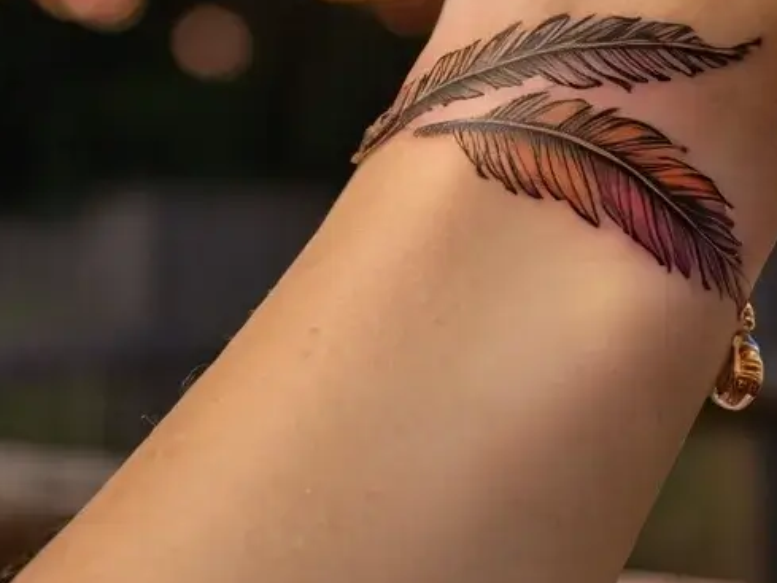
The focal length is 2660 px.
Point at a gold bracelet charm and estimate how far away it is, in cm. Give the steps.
Pixel: (739, 366)
Endpoints: (731, 407), (750, 305)
Apparent size = sqrt((750 - 731)**2 + (407 - 305)**2) = 104 px
Physical size ~ 1.5 cm
Depth = focal length * physical size / apparent size = 2660 * 1.5 / 104 = 38.4 cm
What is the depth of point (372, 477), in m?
0.323
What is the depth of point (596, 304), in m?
0.346
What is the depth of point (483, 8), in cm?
38.6
